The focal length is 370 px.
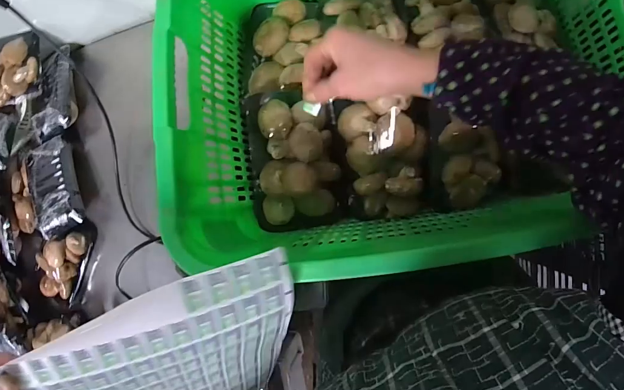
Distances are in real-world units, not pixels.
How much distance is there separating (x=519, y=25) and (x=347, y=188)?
0.361 metres

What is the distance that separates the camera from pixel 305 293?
86.7 centimetres

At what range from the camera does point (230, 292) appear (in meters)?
0.273

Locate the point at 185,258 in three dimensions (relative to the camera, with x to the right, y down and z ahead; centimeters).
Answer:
(-12.3, 6.4, 34.7)

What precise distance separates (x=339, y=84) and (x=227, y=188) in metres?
0.226

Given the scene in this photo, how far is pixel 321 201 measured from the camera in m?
0.517

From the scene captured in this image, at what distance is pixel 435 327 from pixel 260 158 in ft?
1.062

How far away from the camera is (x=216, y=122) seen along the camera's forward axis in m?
0.458

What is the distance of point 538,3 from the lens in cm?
46.3

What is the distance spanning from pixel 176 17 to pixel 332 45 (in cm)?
19.5

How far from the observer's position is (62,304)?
2.076 ft

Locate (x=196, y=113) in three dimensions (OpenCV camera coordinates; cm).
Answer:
(-13.3, -9.1, 40.5)

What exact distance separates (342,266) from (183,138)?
0.683 ft

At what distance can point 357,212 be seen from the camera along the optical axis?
0.548 metres

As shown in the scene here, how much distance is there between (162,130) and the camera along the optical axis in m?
0.350

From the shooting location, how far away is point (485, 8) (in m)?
0.489

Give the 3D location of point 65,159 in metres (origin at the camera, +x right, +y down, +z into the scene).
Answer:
(-0.470, -0.054, 0.595)
